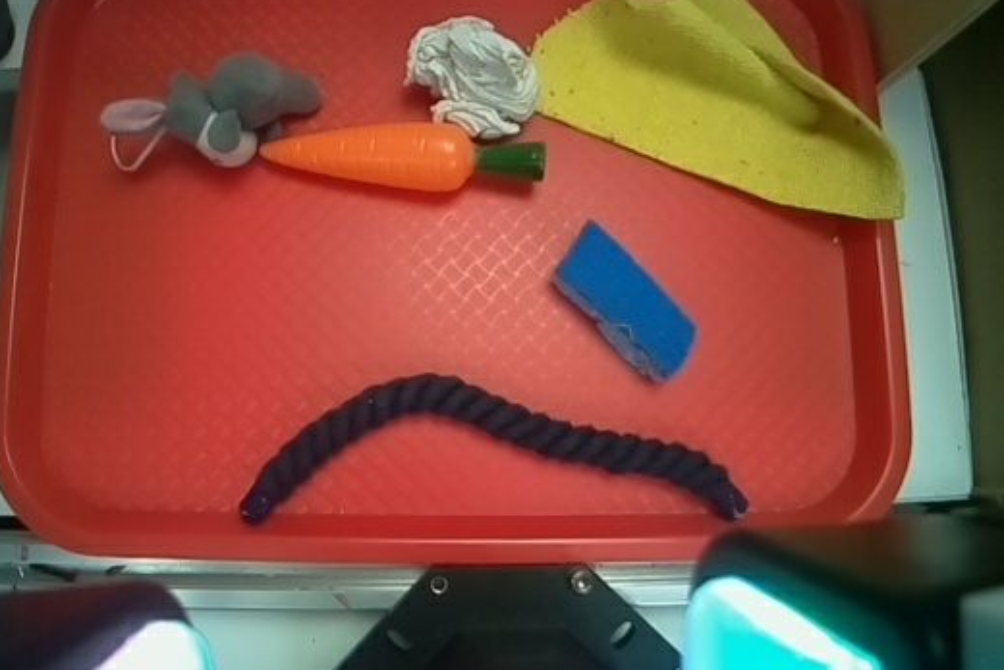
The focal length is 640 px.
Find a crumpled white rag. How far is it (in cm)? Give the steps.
Pixel: (474, 74)
Edge pixels: (415, 33), (525, 122)
Span in pixels = sqrt((525 - 415)**2 + (122 - 33)**2) = 141 px
Real span ~ 6.2 cm
Distance from the camera = focal length * real span / span in pixels = 640 * 6.2 / 141 = 28.1 cm
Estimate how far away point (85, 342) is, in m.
0.29
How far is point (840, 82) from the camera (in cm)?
31.1
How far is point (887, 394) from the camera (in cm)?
28.9
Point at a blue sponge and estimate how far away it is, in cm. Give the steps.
Pixel: (626, 300)
Edge pixels: (570, 251), (684, 364)
Span in pixels = sqrt((684 - 570)**2 + (364 - 251)**2) = 161 px
Real span ~ 7.0 cm
Distance from the camera = focal length * real span / span in pixels = 640 * 7.0 / 161 = 27.8 cm
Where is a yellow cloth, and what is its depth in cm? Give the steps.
Pixel: (721, 89)
Edge pixels: (570, 11), (886, 137)
Span in pixels = sqrt((886 - 570)**2 + (137 - 11)**2) = 340 px
Real span ~ 16.1 cm
Distance from the camera = focal length * real span / span in pixels = 640 * 16.1 / 340 = 30.3 cm
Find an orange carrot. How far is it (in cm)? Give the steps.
Pixel: (375, 155)
Edge pixels: (261, 157), (545, 157)
Span in pixels = 545 - 261 = 284 px
Real span ~ 13.1 cm
Distance from the camera = focal length * real span / span in pixels = 640 * 13.1 / 284 = 29.5 cm
